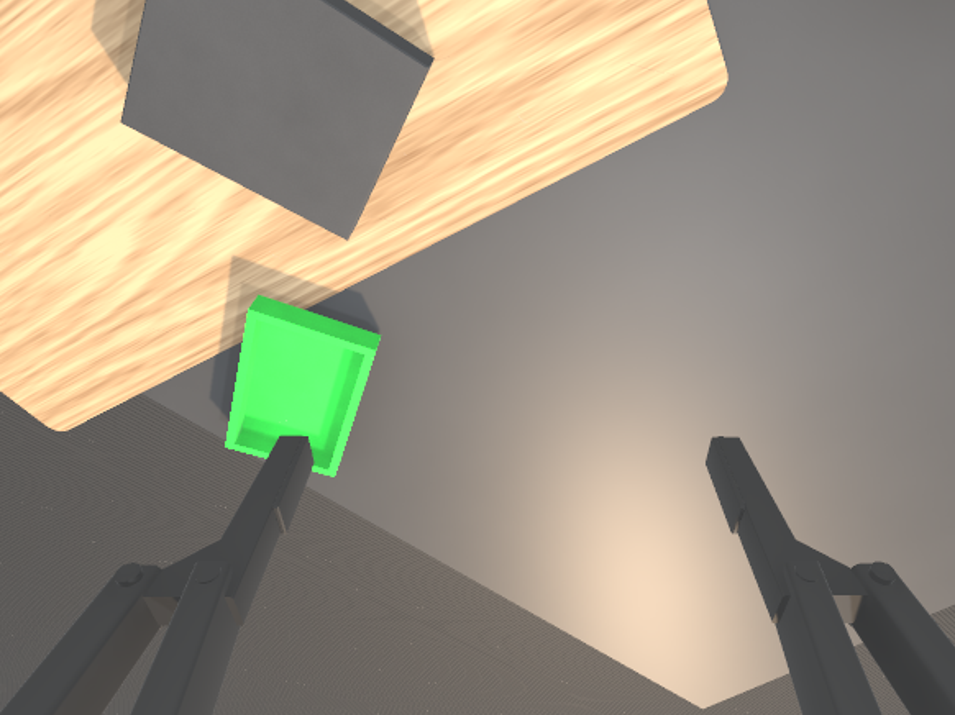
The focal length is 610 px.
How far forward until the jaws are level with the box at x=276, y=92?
~171 millimeters.
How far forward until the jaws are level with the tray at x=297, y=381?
~196 millimeters.
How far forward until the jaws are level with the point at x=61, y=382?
~201 millimeters.
